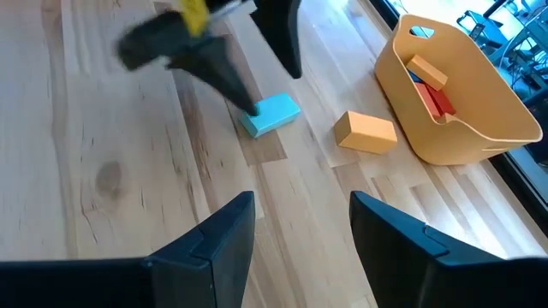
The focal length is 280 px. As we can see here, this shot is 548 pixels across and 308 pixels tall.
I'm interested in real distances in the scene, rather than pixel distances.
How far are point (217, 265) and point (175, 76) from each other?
10.10 inches

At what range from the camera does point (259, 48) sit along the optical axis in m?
0.35

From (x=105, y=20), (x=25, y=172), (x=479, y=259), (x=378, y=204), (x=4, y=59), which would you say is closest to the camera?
(x=479, y=259)

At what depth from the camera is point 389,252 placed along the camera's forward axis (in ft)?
0.24

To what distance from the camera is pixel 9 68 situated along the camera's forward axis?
22.3 cm

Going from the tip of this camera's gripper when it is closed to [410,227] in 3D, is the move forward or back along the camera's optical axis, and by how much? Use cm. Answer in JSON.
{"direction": "back", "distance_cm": 3.5}

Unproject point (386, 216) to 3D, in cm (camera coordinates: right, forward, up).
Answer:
(3.1, 8.1, -1.8)

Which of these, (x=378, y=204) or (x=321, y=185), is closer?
(x=378, y=204)

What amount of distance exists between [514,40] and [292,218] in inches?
137.11

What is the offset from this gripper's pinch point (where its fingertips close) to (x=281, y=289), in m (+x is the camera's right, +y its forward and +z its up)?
(-0.009, 0.102, -0.084)

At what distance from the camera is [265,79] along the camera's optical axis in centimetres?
32.3

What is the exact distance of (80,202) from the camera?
19.3 cm

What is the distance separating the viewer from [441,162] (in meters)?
0.34

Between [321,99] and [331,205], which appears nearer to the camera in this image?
[331,205]

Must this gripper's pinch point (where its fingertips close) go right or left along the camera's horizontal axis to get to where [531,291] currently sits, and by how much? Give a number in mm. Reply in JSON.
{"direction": "right", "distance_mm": 23}

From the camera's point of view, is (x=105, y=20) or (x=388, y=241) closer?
(x=388, y=241)

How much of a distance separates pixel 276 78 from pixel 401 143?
177mm

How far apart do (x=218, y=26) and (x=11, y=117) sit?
0.750ft

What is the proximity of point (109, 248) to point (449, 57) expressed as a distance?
1.609ft

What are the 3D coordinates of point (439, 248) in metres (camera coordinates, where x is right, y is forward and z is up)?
(0.036, 0.062, -0.021)

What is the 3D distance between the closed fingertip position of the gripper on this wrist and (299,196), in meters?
0.15

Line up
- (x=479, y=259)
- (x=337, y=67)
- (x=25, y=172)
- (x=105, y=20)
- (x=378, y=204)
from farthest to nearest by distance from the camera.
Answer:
(x=337, y=67), (x=105, y=20), (x=25, y=172), (x=378, y=204), (x=479, y=259)

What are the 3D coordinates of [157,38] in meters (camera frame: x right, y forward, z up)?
(-0.071, 0.160, 0.067)

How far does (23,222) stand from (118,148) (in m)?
0.07

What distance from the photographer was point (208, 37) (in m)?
0.19

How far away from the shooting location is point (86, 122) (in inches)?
8.79

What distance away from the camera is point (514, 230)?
0.34 meters
